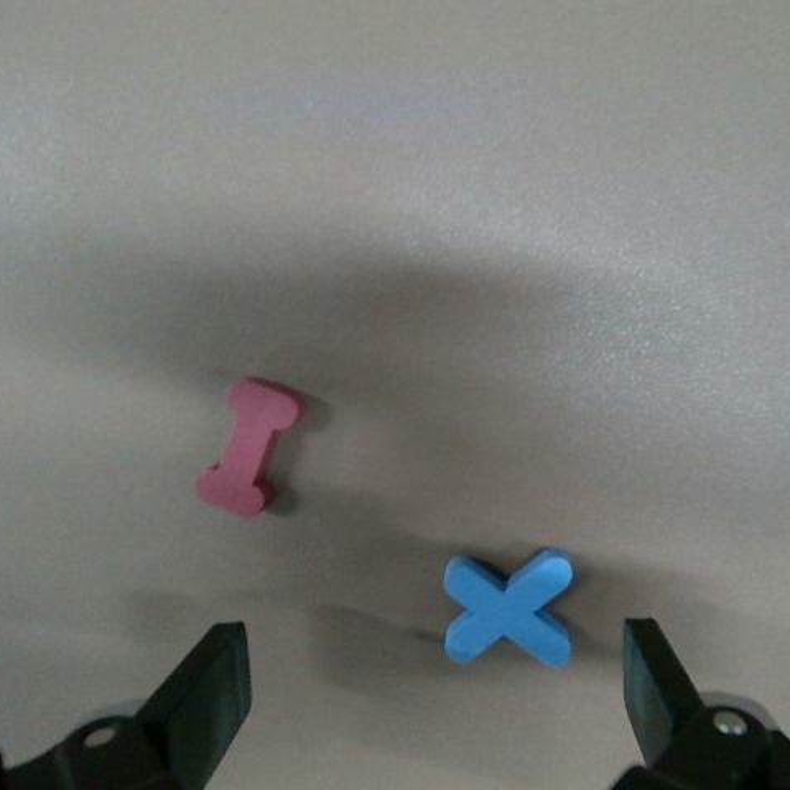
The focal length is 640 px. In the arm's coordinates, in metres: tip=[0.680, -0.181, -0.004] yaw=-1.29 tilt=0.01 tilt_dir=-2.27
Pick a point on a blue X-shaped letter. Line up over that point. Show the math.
Blue X-shaped letter: pixel (502, 608)
Spot straight below the gripper: (437, 629)
Gap right in the picture ~ 0.016 m
Gap up in the picture ~ 0.010 m
Picture right, in the arm's axes = (cos(yaw), sin(yaw)) = (cos(-1.29), sin(-1.29)) = (0.277, -0.961)
Picture up, in the arm's axes = (-sin(yaw), cos(yaw)) = (0.961, 0.277)
Move = gap right * picture right + gap up * picture up = 0.016 * (0.277, -0.961) + 0.010 * (0.961, 0.277) = (0.014, -0.013) m
New position = tip + move = (0.680, -0.181) + (0.014, -0.013) = (0.694, -0.194) m
Distance to move = sqrt(0.014**2 + (-0.013)**2) = 0.019 m
Lined up before moving (within 0.02 m)? 0.019 < 0.02, so yes
